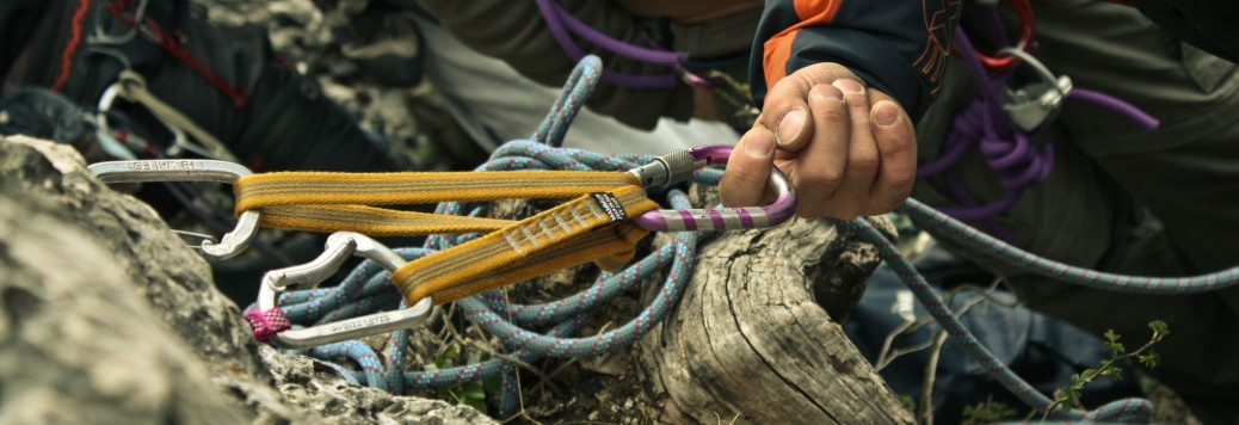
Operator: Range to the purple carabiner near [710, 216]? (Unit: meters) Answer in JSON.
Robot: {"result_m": 0.894}
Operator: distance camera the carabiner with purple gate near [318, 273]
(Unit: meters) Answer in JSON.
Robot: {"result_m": 0.861}
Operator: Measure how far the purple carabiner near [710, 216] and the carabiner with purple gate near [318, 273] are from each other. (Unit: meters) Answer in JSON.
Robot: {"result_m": 0.201}
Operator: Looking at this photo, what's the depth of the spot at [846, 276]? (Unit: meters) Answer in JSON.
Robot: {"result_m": 1.080}
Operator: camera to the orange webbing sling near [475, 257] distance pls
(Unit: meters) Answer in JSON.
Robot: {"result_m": 0.878}
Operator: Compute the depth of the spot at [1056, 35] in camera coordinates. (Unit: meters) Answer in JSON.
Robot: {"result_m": 1.283}
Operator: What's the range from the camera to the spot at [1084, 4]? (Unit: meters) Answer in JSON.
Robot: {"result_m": 1.260}
